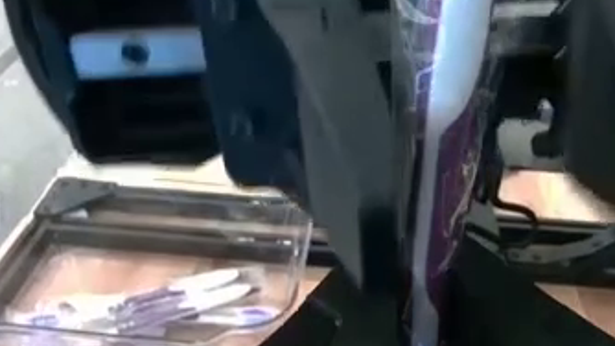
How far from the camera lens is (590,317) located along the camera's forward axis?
51.0cm

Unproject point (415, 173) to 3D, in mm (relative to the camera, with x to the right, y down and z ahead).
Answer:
(15, 0, 81)

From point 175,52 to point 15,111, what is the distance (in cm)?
256.9

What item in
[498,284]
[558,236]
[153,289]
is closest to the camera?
[498,284]

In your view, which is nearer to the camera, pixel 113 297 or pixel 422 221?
pixel 422 221

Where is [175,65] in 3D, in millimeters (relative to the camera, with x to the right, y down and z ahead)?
(-31, -26, 147)

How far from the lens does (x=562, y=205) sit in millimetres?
636

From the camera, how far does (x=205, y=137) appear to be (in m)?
0.15

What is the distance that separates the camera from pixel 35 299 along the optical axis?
518 millimetres

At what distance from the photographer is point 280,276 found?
541mm

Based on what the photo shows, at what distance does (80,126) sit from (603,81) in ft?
0.38

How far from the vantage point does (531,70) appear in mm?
140

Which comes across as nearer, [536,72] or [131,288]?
[536,72]

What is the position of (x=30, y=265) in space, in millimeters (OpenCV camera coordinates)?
(-240, 81, 542)

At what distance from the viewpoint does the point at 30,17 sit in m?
0.14

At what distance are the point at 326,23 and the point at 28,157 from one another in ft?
7.59

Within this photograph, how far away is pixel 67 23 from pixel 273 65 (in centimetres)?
5.5

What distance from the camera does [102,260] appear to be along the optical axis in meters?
0.56

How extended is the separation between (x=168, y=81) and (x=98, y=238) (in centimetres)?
45.8

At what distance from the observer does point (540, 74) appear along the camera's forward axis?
0.14 meters

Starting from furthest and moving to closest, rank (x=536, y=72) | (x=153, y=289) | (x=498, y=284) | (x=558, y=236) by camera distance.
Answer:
(x=558, y=236) → (x=153, y=289) → (x=536, y=72) → (x=498, y=284)

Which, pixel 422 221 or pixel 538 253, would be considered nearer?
pixel 422 221

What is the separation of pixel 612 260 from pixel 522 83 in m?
0.45
